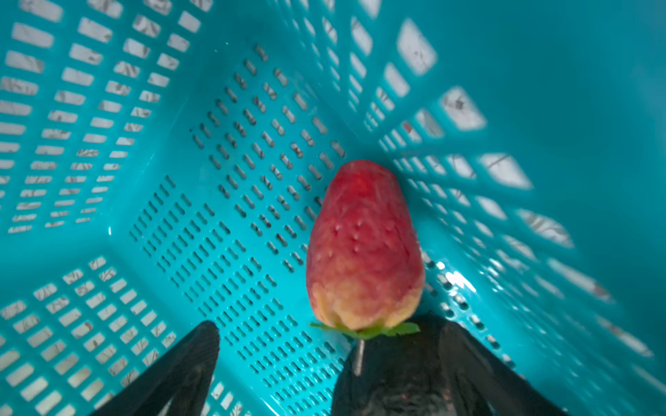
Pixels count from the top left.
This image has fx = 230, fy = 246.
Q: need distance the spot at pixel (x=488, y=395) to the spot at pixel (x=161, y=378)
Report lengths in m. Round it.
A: Approx. 0.10 m
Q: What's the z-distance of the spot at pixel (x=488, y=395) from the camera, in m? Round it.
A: Approx. 0.07 m
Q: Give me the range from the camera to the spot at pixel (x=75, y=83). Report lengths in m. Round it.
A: Approx. 0.11 m
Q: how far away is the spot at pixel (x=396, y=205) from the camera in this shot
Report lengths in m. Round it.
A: Approx. 0.11 m
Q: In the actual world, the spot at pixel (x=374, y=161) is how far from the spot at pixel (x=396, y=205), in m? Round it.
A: Approx. 0.03 m
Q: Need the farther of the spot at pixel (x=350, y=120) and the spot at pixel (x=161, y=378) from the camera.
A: The spot at pixel (x=350, y=120)
